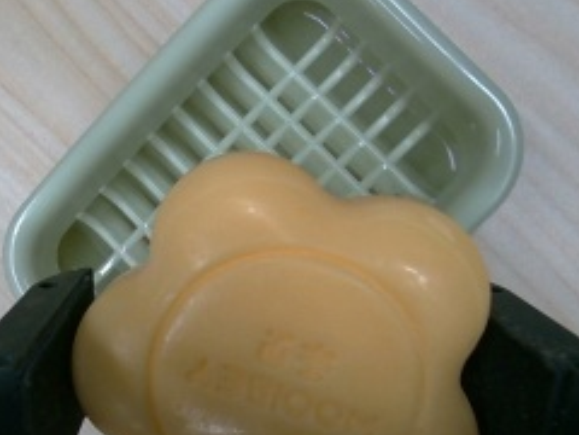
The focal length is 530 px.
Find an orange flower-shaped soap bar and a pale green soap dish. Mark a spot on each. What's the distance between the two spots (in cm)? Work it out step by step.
Orange flower-shaped soap bar: at (285, 356), depth ≈ 7.0 cm
Pale green soap dish: at (334, 93), depth ≈ 14.2 cm
Difference in the image plane ≈ 6.4 cm
Depth difference = 14.2 - 7.0 = 7.2 cm
Total distance = sqrt(difference in the image plane^2 + depth difference^2) = sqrt(6.4^2 + 7.2^2) = 9.6 cm
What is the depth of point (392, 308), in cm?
6.9
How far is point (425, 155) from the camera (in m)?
0.140
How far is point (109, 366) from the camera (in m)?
0.076
